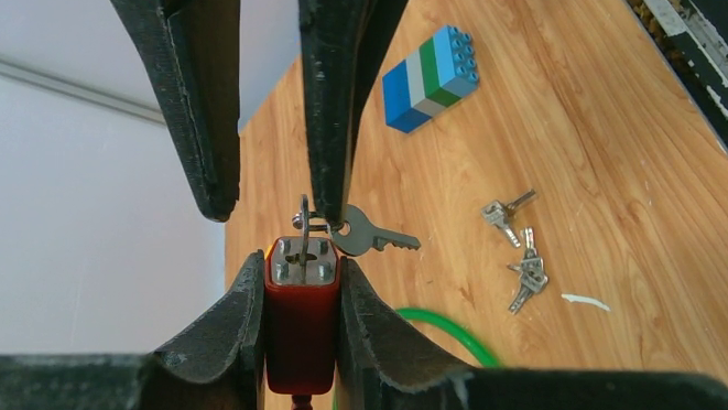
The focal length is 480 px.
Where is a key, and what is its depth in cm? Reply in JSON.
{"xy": [366, 237], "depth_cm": 13.4}
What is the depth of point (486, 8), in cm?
46.3
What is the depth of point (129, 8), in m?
0.083
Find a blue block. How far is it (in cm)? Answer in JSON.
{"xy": [404, 118], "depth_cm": 49.7}
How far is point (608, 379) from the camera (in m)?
0.034
